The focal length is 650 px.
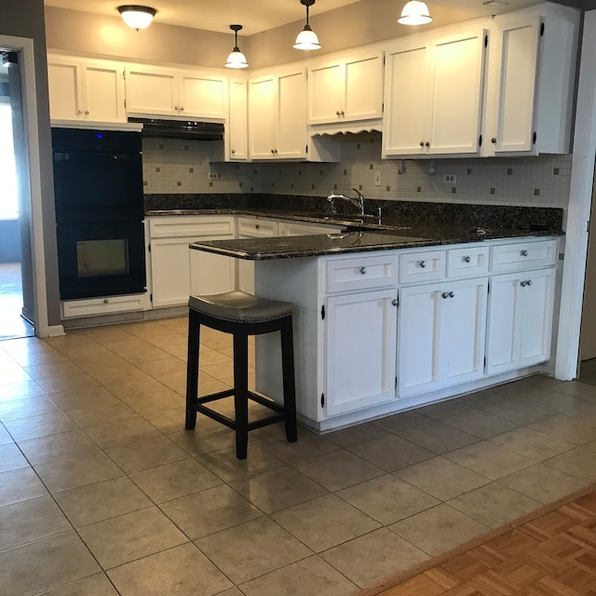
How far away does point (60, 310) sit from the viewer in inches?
197

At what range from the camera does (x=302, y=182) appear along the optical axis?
6035 mm

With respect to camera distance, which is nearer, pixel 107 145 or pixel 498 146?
pixel 498 146

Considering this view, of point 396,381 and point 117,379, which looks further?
point 117,379

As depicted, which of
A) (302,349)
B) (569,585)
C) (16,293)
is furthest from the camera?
(16,293)

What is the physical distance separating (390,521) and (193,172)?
4.53 meters

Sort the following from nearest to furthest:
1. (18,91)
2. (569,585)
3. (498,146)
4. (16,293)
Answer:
(569,585), (498,146), (18,91), (16,293)

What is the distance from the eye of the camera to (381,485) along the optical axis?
2605mm

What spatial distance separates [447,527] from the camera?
2295 mm

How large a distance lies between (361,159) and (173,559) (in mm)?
3888

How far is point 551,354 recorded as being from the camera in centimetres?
404

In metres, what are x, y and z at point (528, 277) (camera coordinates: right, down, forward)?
(1.34, -0.12, 3.78)

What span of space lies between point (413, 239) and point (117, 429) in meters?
1.73

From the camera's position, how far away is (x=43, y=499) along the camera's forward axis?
8.09 feet

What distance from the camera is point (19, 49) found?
4574 millimetres

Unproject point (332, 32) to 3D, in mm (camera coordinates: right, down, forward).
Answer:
(269, -2050, 5027)

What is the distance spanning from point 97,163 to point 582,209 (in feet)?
11.4

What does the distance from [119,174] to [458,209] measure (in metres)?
2.62

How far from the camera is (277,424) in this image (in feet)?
10.6

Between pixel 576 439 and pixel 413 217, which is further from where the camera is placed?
pixel 413 217

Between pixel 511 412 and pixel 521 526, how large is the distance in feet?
3.97

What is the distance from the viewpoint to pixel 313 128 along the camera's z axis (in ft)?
17.3

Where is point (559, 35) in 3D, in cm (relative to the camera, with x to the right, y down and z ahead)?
(144, -145, 361)
